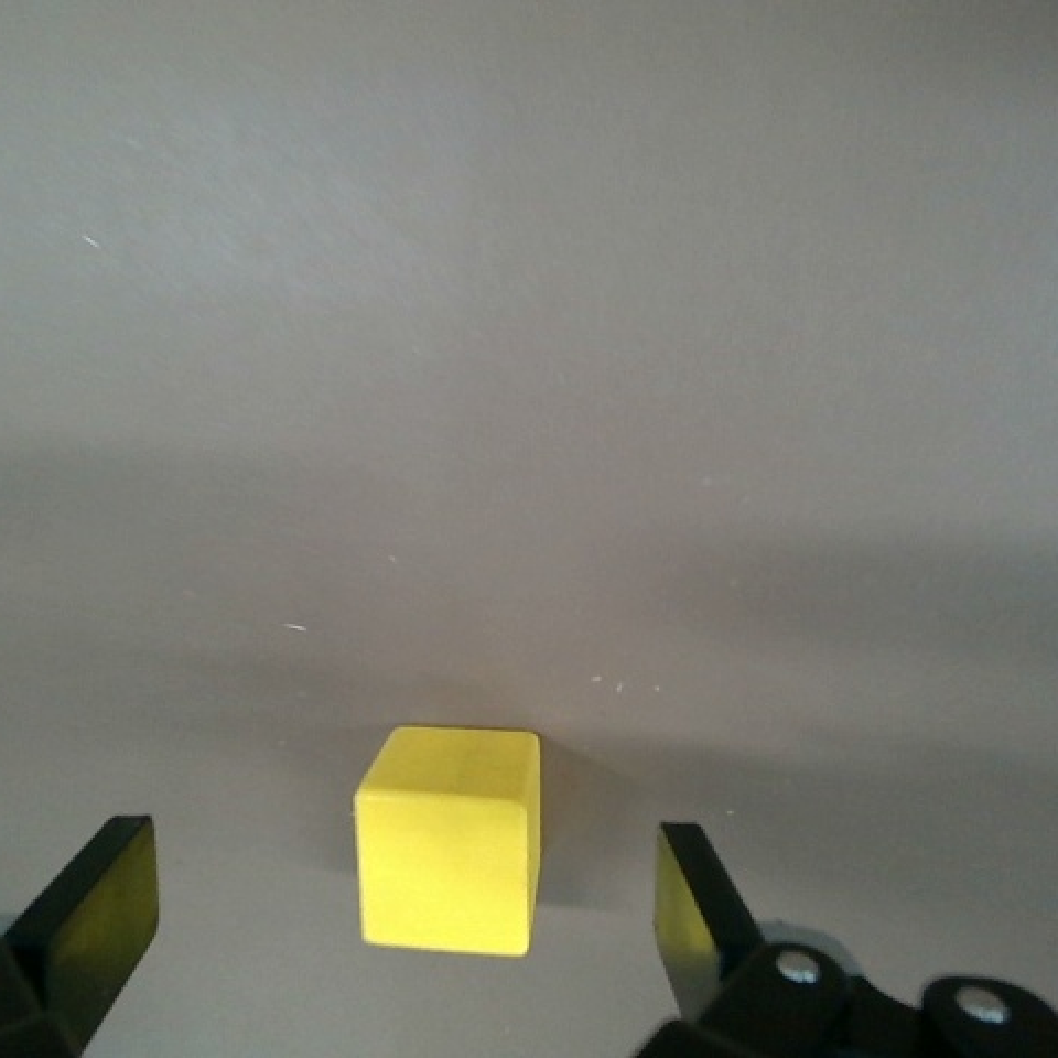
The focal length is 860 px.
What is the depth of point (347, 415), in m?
0.273
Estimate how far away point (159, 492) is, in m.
0.290
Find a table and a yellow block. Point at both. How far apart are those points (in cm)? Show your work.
Table: at (468, 331), depth ≈ 26.2 cm
Yellow block: at (448, 843), depth ≈ 23.9 cm
Gap across the image ≈ 14.9 cm
Depth gap = 26.2 - 23.9 = 2.3 cm
Distance = sqrt(gap across the image^2 + depth gap^2) = sqrt(14.9^2 + 2.3^2) = 15.1 cm
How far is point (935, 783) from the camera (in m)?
0.260
